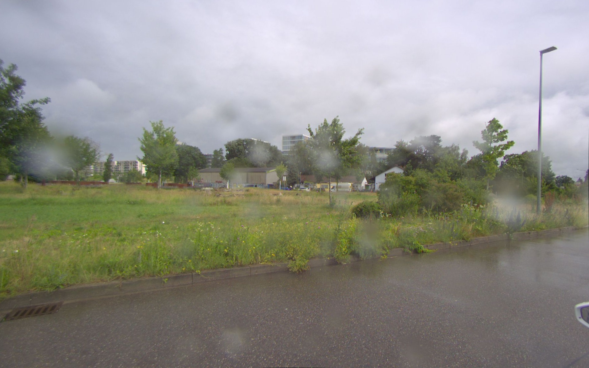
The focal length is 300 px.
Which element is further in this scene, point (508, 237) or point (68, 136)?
point (68, 136)

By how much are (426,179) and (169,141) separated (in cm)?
2359

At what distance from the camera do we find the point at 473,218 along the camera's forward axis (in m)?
9.98

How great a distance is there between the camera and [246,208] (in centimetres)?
1528

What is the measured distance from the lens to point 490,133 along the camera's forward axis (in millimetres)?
17671

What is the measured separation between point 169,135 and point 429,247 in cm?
2703

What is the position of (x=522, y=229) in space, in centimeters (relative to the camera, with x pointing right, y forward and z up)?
(835, 1116, -154)

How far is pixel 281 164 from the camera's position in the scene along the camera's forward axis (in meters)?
69.8

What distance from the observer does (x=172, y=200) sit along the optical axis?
58.7ft

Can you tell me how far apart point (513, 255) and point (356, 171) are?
137ft

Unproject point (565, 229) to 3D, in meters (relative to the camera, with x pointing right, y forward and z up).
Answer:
(12.75, 14.31, -1.95)

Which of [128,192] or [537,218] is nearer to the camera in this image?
[537,218]

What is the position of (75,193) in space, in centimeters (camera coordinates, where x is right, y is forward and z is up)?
(-1282, 1751, -43)

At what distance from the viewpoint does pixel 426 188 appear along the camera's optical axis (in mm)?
15192

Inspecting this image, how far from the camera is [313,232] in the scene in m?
6.42

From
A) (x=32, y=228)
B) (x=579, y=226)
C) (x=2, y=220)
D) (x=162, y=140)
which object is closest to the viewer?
(x=32, y=228)

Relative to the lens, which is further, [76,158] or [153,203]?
[76,158]

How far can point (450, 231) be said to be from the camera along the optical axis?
872 centimetres

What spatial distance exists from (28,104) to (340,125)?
78.1 ft

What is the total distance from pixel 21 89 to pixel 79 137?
2594cm

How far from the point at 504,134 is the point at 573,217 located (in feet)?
17.0

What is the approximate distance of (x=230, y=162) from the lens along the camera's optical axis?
7134cm

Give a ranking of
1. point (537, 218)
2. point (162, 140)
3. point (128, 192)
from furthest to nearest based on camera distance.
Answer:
1. point (162, 140)
2. point (128, 192)
3. point (537, 218)
